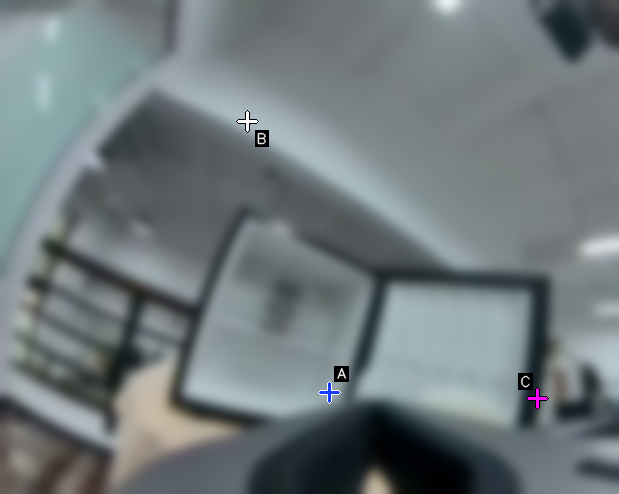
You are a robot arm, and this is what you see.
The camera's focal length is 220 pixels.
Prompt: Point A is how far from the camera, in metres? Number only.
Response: 0.54

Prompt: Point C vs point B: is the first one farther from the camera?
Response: no

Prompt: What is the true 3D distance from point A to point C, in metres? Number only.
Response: 0.51

